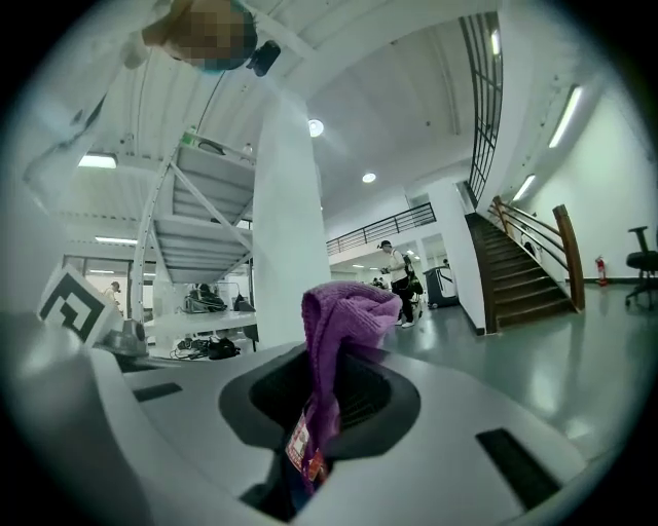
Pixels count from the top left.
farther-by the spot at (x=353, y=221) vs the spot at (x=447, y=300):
3.27 m
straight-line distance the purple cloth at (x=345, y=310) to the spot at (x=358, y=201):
6.85 m
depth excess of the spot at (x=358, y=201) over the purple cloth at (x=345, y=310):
6.12 m
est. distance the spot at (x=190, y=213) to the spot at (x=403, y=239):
5.79 m
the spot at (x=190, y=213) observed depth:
0.97 m
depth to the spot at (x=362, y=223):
6.22 m
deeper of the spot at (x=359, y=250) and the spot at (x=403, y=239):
the spot at (x=359, y=250)
